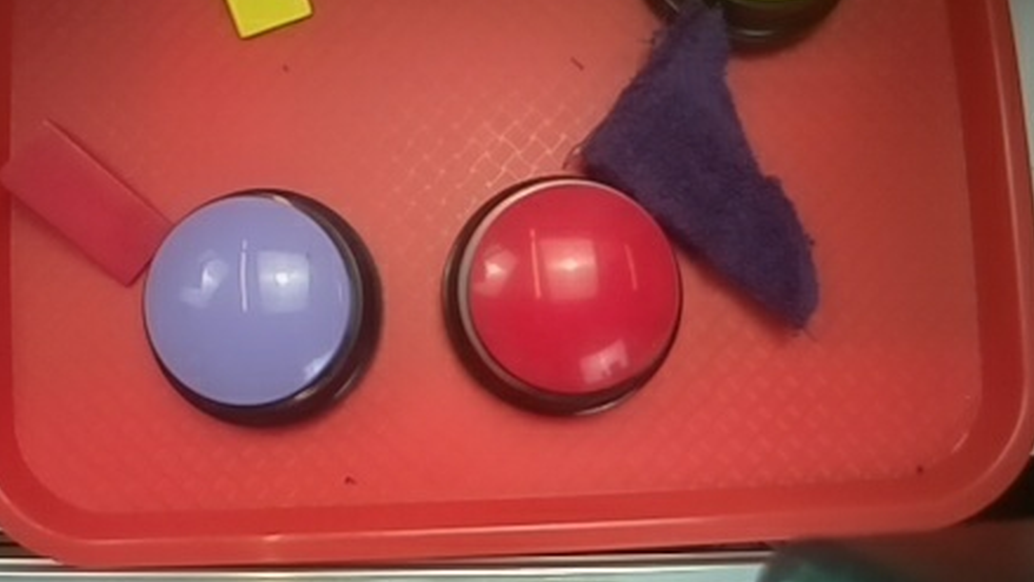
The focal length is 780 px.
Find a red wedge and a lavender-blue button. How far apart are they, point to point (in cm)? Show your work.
Red wedge: pixel (88, 203), depth: about 28.5 cm
Lavender-blue button: pixel (255, 302), depth: about 26.1 cm
Offset across the image: about 8.1 cm
Depth offset = 28.5 - 26.1 = 2.4 cm
Total distance = sqrt(offset across the image^2 + depth offset^2) = sqrt(8.1^2 + 2.4^2) = 8.4 cm
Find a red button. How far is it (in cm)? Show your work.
Pixel: (566, 288)
Edges: (511, 402), (617, 191)
Apparent span = sqrt((617 - 511)^2 + (402 - 191)^2) = 236 px
True span: about 8.3 cm
Depth = focal length * true span / apparent span = 780 * 8.3 / 236 = 27.4 cm
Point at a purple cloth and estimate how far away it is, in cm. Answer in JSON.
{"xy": [707, 177], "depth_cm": 28.0}
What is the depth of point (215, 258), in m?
0.261
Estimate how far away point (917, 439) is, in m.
0.295
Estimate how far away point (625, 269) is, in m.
0.267
